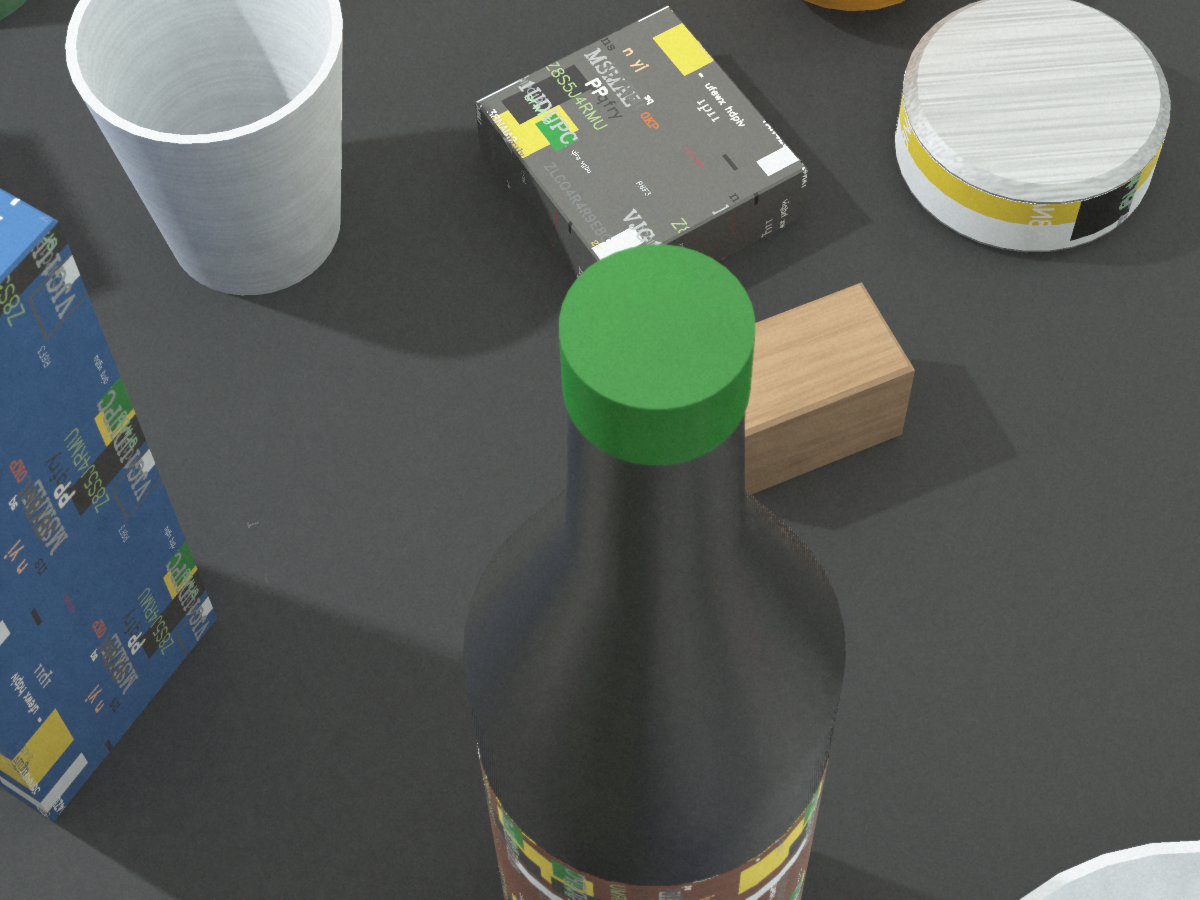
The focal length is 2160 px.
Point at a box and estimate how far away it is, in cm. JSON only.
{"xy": [640, 149], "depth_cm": 68.9}
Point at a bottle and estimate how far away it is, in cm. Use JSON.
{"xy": [654, 620], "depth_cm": 37.9}
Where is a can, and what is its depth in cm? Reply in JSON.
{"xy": [1031, 123], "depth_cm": 68.2}
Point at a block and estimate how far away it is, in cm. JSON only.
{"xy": [822, 387], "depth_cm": 62.8}
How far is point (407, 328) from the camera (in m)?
0.689
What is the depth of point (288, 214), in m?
0.659
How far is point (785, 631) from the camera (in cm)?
40.0
